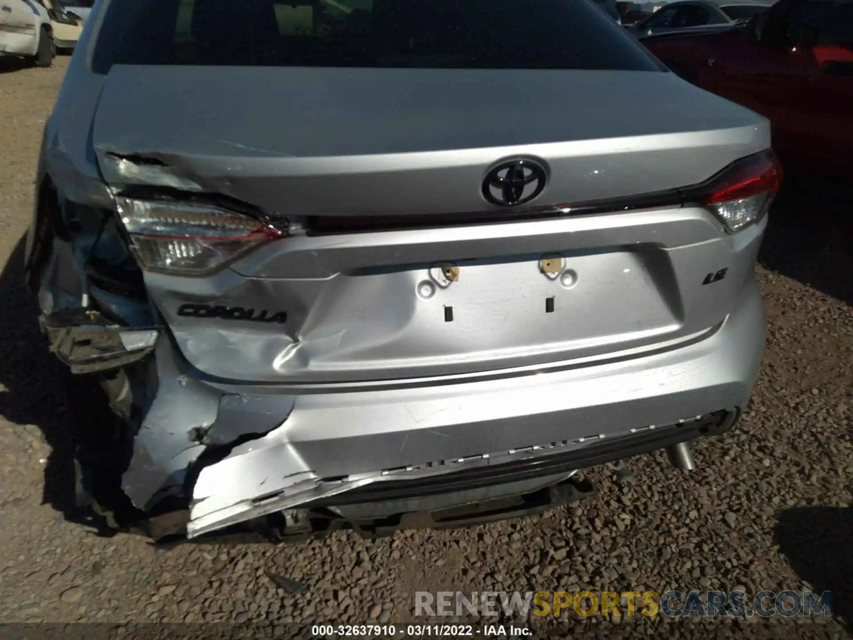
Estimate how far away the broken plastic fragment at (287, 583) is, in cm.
209.4
